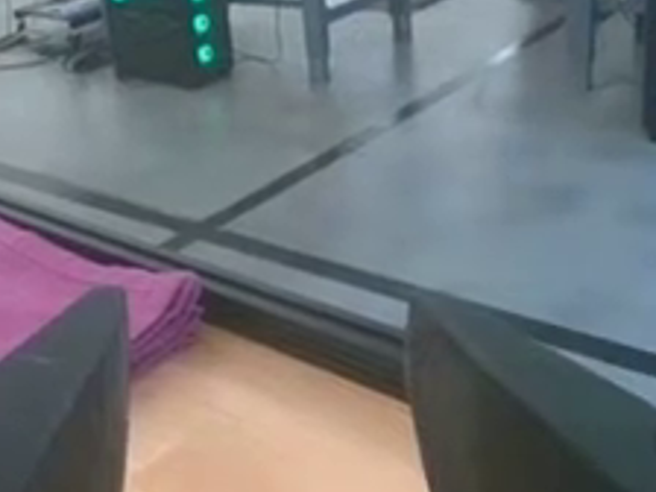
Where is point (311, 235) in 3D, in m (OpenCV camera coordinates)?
(-0.049, -0.028, 2.437)

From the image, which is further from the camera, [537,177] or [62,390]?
[537,177]

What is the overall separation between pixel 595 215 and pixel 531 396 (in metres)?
2.452

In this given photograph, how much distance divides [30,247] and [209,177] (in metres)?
2.332

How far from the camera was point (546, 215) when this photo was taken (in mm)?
2464

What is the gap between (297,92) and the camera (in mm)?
3439

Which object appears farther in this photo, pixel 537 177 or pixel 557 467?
pixel 537 177

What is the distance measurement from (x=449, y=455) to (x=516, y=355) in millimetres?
13

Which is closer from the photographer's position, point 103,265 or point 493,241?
point 103,265

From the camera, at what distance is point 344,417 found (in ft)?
1.293

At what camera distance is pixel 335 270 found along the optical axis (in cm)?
227.8

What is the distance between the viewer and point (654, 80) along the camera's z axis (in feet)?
9.281

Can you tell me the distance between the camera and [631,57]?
11.255 ft

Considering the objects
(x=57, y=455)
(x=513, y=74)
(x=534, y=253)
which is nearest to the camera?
(x=57, y=455)

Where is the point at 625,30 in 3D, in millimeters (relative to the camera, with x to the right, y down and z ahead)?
(1031, -764, 3503)

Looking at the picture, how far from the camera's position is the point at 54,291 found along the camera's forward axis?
472 millimetres

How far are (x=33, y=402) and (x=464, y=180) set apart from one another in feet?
8.689

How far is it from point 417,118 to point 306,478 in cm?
281.6

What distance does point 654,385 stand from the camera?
1.855m

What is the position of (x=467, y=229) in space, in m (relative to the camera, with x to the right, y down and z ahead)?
(0.331, -0.043, 2.424)

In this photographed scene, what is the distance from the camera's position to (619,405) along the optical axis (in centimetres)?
8.2

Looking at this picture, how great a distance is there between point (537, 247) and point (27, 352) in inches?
90.63

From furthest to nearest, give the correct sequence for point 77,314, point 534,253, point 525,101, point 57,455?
point 525,101 > point 534,253 > point 77,314 > point 57,455
